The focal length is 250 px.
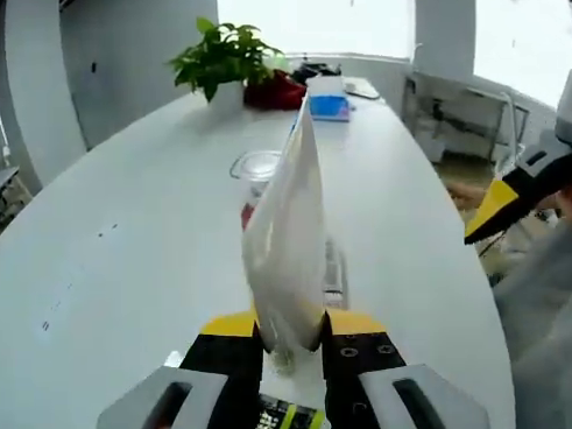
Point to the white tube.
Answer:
[287,229]

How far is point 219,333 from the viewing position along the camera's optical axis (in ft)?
0.294

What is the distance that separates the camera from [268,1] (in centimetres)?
147.4

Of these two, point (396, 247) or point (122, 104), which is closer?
point (396, 247)

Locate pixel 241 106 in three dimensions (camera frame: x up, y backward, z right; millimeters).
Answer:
(402, -849, -165)

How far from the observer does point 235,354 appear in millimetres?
76

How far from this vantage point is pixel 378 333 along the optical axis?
83 millimetres

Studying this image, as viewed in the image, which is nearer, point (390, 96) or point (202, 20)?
point (202, 20)

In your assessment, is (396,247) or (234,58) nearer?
(396,247)

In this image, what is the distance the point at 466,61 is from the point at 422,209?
2.166m

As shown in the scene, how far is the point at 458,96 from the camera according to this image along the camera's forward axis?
145.3cm

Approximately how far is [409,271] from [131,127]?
3.806 ft

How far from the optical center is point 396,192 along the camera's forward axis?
15.63 inches

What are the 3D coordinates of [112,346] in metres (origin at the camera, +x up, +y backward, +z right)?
(-0.155, -0.201, -0.199)

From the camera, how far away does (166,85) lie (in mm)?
1986

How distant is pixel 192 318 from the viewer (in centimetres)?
24.1

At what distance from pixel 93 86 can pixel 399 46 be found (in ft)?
10.691

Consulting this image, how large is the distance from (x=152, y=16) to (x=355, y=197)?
101.22 inches
